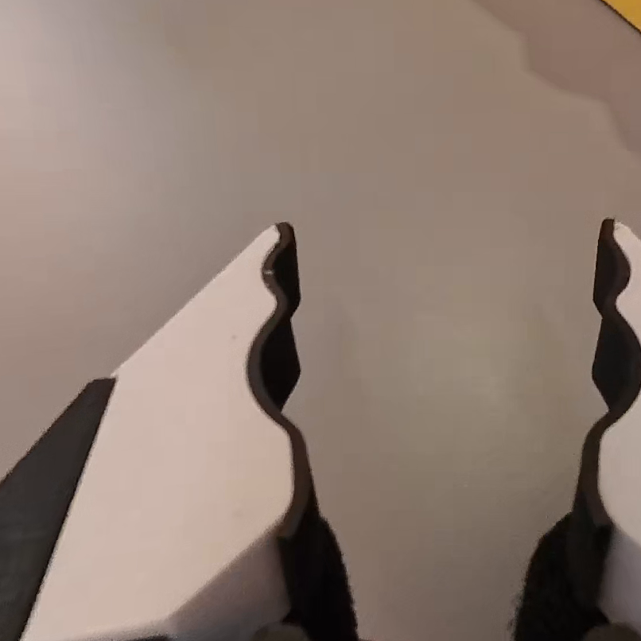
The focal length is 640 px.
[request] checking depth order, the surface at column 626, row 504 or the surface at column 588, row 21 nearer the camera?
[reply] surface at column 626, row 504
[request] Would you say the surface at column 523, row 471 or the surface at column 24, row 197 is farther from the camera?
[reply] surface at column 24, row 197
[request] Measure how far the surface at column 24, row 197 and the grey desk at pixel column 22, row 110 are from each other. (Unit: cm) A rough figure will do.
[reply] 6
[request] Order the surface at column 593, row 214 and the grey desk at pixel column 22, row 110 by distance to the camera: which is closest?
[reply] surface at column 593, row 214
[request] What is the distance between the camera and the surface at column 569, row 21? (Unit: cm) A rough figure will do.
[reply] 33
